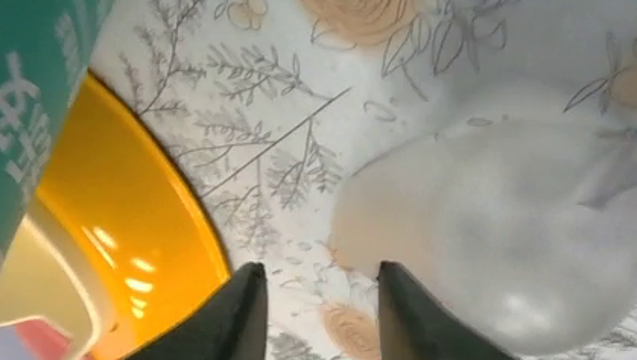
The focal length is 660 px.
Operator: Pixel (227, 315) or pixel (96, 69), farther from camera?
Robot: Pixel (96, 69)
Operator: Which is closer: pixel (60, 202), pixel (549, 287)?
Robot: Pixel (549, 287)
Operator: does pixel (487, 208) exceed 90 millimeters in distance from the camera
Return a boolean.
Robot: True
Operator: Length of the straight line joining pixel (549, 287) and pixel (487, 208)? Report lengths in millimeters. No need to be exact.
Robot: Around 32 millimeters
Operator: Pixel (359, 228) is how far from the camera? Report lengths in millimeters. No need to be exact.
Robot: Around 241 millimeters
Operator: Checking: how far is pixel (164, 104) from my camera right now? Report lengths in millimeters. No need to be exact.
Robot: Around 269 millimeters
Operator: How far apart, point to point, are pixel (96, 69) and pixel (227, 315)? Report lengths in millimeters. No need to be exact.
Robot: Around 207 millimeters
